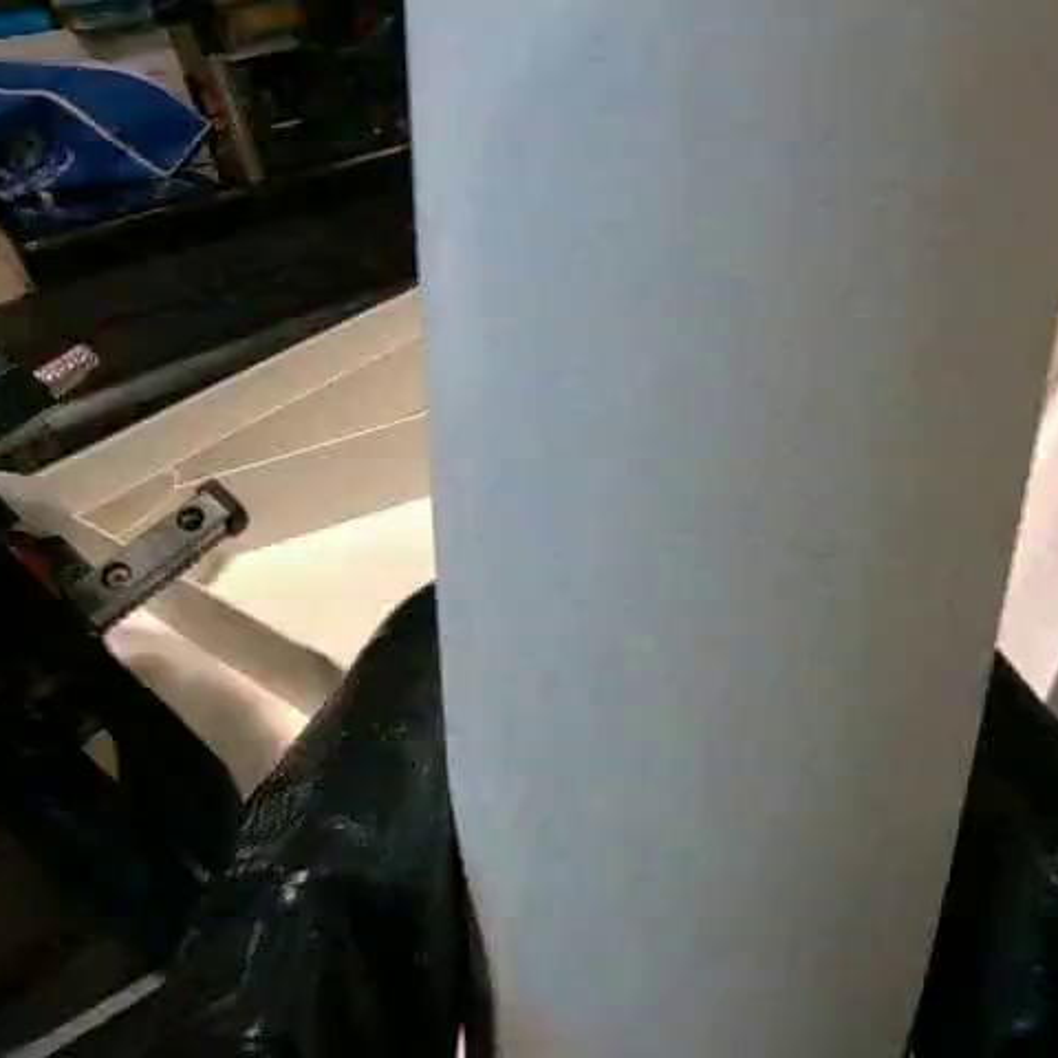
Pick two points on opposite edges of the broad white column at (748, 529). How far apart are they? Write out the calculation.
Actual size ≈ 4.2 cm
Edge pixels: (435, 529), (1015, 529)
Size in the image = 1015 - 435 = 580 px
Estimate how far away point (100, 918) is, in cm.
18.7
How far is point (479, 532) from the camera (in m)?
0.063
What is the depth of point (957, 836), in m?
0.072
